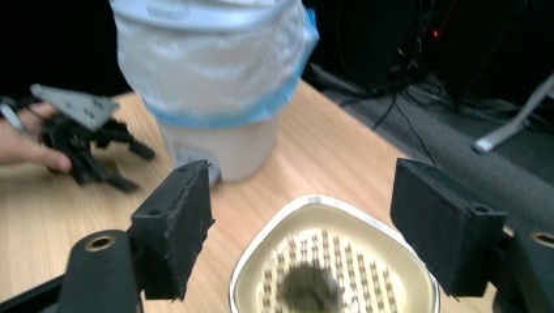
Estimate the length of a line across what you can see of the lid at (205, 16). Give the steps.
Physical size: about 15.8 cm
Edge pixels: (119, 16), (277, 16)
Size in pixels = 277 - 119 = 158 px
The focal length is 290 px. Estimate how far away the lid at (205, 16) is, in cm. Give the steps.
Depth = focal length * physical size / size in pixels = 290 * 15.8 / 158 = 29.0 cm
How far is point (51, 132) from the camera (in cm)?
35.5
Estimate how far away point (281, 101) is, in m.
0.344
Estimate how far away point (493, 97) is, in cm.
184.9
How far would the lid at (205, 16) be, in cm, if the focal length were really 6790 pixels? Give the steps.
Depth = focal length * physical size / size in pixels = 6790 * 15.8 / 158 = 679.0 cm
